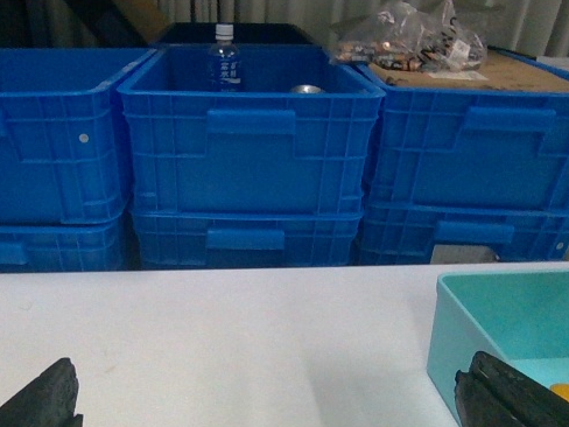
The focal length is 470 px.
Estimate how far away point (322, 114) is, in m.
0.56
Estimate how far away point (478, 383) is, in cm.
9.7
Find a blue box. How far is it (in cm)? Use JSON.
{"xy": [215, 240], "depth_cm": 62.8}
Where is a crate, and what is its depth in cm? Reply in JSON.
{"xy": [261, 149], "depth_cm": 57.8}
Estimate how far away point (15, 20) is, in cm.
107.8
